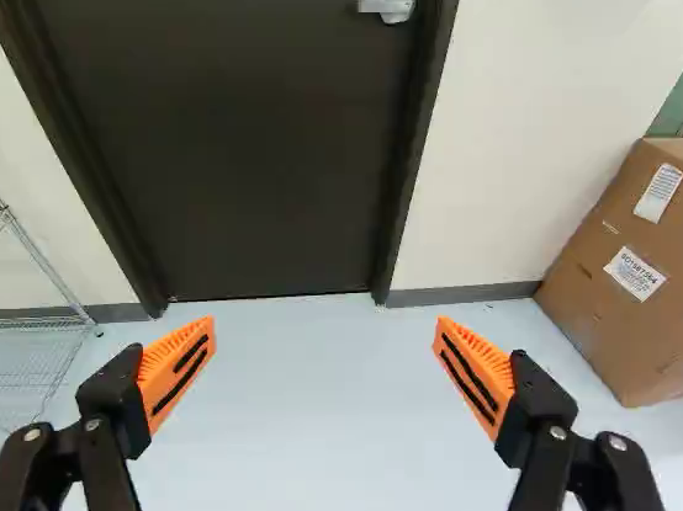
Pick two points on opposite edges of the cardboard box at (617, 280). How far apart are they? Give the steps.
True size ~ 73.2 cm
Opposite edges: (617, 176), (617, 397)
Apparent size = 397 - 176 = 221 px
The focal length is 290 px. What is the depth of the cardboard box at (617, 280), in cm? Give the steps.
Distance = focal length * true size / apparent size = 290 * 73.2 / 221 = 96.1 cm
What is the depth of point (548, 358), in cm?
108.6
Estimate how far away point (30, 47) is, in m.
0.655
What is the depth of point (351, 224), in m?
1.108
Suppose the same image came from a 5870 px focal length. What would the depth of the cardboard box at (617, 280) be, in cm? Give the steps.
Distance = focal length * true size / apparent size = 5870 * 73.2 / 221 = 1944.3 cm
